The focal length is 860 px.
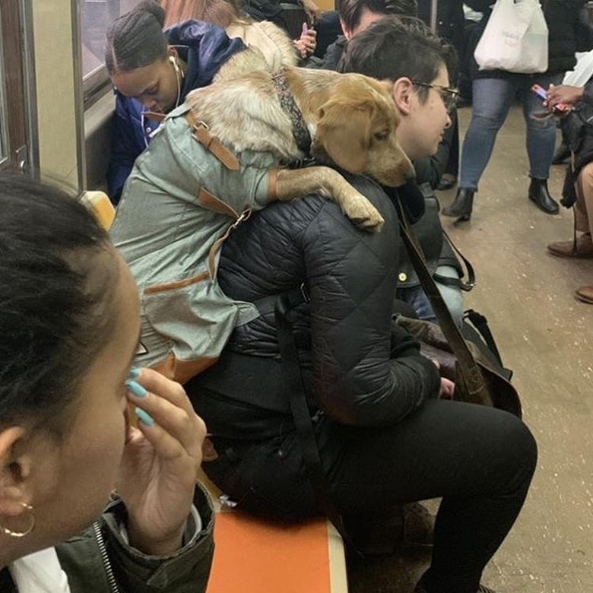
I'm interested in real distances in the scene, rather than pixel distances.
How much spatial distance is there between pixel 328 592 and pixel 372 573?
67 centimetres

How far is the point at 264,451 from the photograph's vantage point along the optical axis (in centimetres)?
165

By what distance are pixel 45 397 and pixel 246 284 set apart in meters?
1.00

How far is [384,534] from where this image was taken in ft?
7.12

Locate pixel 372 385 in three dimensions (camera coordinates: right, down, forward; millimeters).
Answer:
(137, 162, 1553)

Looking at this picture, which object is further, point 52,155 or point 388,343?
point 52,155

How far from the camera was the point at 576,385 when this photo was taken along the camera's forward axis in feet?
9.92

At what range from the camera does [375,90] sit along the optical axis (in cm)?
173

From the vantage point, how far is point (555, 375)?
10.2 feet

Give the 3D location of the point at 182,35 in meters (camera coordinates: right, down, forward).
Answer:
(-0.40, -0.91, 2.99)

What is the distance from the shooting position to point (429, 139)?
2062 mm

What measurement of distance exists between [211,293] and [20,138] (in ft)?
3.42

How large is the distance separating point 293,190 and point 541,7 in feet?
11.6

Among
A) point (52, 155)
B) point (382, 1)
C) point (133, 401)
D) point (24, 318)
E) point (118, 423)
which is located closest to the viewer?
point (24, 318)

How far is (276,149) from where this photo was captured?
5.36 feet

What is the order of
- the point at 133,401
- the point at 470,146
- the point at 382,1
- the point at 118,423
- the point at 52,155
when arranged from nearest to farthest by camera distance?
the point at 118,423
the point at 133,401
the point at 52,155
the point at 382,1
the point at 470,146

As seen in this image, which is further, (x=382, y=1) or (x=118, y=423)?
(x=382, y=1)

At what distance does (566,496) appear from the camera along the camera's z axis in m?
2.44

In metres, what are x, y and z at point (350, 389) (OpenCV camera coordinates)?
(0.10, 0.17, 1.55)

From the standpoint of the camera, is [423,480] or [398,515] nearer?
[423,480]

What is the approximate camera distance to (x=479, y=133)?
182 inches

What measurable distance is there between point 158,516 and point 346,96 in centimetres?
96

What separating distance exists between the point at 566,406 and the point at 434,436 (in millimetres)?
1389
